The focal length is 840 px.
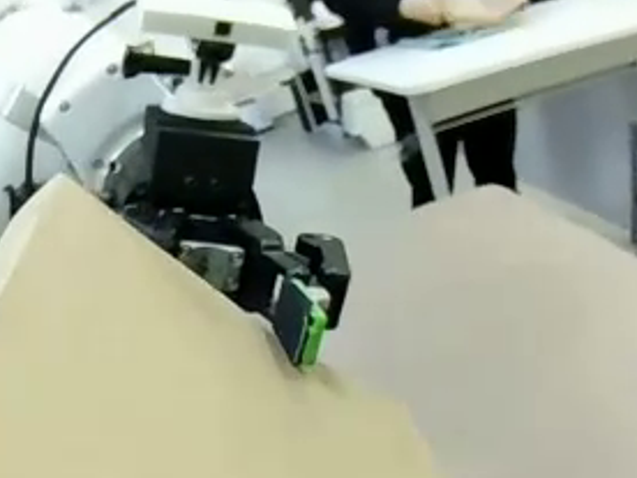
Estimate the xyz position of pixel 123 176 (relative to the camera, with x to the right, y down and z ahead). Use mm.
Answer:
(-103, -35, 443)

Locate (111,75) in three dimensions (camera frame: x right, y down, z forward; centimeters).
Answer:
(-10.8, -9.0, 43.9)

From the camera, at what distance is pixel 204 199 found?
0.415 m

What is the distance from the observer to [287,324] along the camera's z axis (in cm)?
34.6

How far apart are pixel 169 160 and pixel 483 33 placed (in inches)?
59.10

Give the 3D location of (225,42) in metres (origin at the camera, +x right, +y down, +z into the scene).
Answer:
(-0.045, -0.099, 0.417)

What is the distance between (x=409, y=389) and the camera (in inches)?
21.69

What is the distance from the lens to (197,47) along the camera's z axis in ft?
1.376

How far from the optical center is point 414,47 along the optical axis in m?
1.836

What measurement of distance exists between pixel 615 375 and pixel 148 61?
1.065 feet

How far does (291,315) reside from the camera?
13.60 inches

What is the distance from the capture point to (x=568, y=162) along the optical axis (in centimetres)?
344.4

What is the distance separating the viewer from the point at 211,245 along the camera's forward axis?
1.262 feet

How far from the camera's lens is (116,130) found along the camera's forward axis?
45.4cm
